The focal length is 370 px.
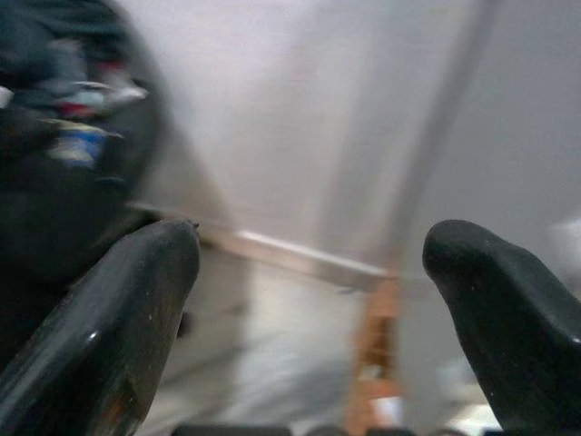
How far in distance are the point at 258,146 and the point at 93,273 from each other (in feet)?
2.44

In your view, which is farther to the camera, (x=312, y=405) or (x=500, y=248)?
(x=312, y=405)

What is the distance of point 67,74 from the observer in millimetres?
532

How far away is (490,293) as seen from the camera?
0.07 metres

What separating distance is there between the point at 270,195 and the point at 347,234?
201 millimetres

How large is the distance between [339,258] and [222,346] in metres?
0.34

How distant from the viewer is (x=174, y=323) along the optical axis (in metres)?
0.09

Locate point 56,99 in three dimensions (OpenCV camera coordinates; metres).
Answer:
(-0.330, -0.166, 0.514)

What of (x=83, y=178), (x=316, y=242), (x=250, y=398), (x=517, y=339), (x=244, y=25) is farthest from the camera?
(x=316, y=242)

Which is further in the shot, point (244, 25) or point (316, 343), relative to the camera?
point (316, 343)

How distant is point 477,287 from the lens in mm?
80

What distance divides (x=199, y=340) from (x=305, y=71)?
0.61 metres

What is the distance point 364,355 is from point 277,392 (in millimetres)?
204

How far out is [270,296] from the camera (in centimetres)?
92.9

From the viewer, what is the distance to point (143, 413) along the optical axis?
0.242 feet

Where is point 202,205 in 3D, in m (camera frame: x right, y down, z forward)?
(-0.227, -0.031, 0.933)

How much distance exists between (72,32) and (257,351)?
0.69 m

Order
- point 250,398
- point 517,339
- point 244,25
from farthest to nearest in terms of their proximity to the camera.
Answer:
1. point 250,398
2. point 244,25
3. point 517,339

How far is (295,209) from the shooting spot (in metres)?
0.86

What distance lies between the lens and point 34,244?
0.39 metres

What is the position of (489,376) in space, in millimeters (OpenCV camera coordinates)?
(41, 33, 77)

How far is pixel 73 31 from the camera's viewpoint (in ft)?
1.77

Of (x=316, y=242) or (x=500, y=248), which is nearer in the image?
(x=500, y=248)
